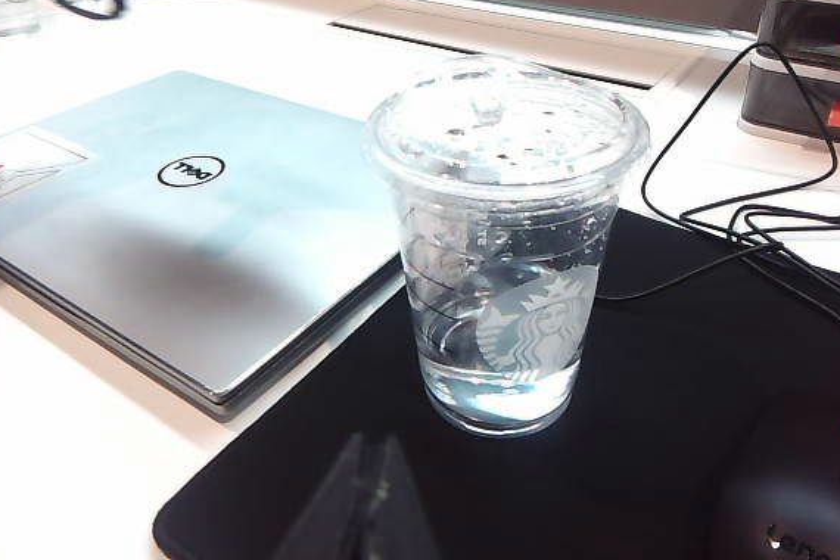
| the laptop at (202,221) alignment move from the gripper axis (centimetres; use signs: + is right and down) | -12.7, 12.1 |
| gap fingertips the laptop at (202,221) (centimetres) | 30.2 |
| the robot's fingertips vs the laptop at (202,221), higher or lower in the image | lower |
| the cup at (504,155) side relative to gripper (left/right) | right |
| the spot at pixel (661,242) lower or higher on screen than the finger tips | higher |
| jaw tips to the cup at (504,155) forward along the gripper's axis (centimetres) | 12.3 |
